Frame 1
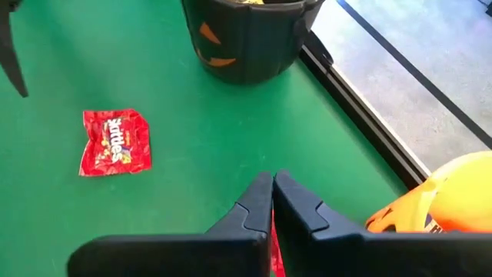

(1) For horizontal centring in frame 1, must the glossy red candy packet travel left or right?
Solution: right
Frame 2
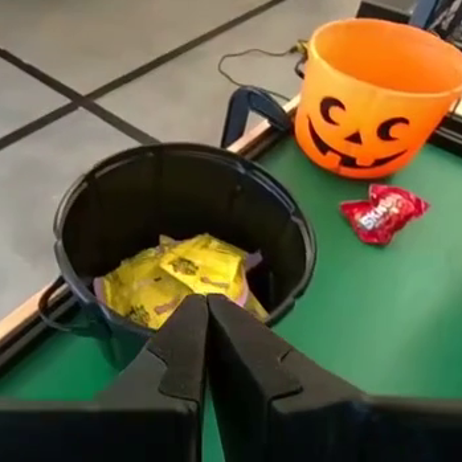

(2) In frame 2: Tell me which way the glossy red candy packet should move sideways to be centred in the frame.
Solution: left
